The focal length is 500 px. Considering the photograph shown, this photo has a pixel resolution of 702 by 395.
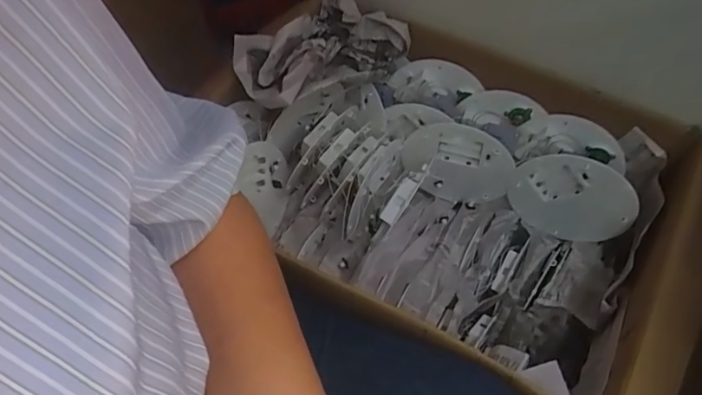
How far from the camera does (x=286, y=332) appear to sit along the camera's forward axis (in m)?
0.281

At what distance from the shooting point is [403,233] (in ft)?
2.406

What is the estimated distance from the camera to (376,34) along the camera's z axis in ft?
2.147

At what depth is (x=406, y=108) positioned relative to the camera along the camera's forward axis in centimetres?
67.8

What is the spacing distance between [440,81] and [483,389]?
1.365ft

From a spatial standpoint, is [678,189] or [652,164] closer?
[678,189]

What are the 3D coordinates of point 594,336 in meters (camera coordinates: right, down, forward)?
(0.278, 0.159, 0.577)

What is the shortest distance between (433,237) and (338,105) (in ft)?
0.757

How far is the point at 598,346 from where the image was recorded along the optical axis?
0.550 metres

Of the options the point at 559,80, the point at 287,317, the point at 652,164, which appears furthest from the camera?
the point at 559,80

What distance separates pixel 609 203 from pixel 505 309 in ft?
0.580

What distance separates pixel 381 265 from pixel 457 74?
275 millimetres

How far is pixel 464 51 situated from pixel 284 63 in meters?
0.237

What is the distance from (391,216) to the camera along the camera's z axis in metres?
0.610

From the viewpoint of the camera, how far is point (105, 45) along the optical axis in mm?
663

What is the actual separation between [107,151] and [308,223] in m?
0.269

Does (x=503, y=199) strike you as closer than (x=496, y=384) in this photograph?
No

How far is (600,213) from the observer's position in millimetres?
612

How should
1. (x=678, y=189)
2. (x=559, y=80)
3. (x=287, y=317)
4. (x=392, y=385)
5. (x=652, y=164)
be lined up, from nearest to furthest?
(x=287, y=317) < (x=392, y=385) < (x=678, y=189) < (x=652, y=164) < (x=559, y=80)

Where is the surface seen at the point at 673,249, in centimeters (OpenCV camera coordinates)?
(31.5, 5.1, 49.3)

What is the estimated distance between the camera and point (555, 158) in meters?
0.593

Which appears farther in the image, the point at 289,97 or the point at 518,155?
the point at 518,155

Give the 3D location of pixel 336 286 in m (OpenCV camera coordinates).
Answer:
(-0.014, 0.085, 0.481)
